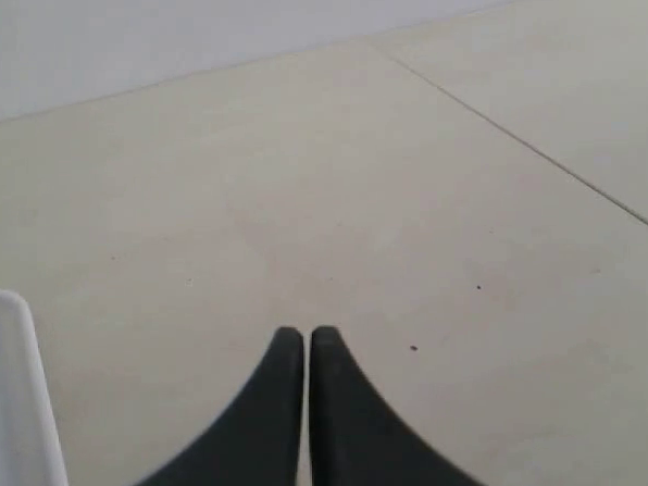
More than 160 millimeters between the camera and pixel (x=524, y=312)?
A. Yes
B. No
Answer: A.
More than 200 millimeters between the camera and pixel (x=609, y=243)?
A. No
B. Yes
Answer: B.
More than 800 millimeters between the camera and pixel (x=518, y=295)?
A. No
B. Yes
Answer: A.
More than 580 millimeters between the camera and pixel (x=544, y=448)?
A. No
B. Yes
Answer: A.
